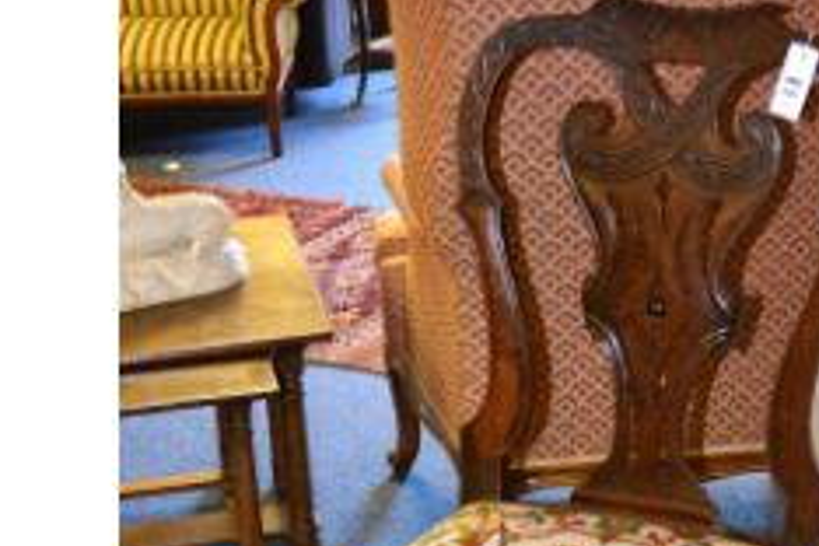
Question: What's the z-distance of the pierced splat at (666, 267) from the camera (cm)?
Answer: 222.0cm

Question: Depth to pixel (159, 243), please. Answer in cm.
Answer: 282.7cm

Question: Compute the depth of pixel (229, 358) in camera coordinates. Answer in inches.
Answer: 108.4in

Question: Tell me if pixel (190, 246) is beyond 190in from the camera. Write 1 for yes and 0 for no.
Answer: 0

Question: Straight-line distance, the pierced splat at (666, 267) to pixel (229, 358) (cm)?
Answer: 73.5cm

